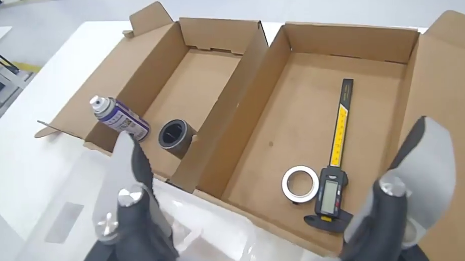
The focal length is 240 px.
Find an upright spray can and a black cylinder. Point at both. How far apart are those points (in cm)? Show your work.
Upright spray can: pixel (115, 113), depth ~ 39.9 cm
Black cylinder: pixel (175, 136), depth ~ 38.1 cm
Offset in the image plane ~ 11.5 cm
Depth offset = 39.9 - 38.1 = 1.8 cm
Straight-line distance = sqrt(offset in the image plane**2 + depth offset**2) = sqrt(11.5**2 + 1.8**2) = 11.6 cm
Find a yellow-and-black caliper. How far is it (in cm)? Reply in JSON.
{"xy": [337, 157], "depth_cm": 33.2}
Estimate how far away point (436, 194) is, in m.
0.078
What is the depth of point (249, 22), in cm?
44.5
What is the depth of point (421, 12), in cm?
146.6
